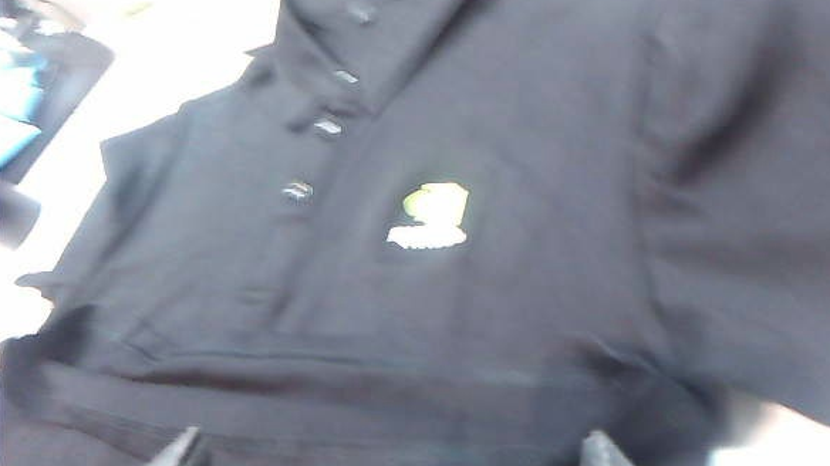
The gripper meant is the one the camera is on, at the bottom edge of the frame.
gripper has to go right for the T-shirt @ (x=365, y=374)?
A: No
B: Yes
A
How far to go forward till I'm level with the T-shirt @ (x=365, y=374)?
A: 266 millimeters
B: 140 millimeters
B
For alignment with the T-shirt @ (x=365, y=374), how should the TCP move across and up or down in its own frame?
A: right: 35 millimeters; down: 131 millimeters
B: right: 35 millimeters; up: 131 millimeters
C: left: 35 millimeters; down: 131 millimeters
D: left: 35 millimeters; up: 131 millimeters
C
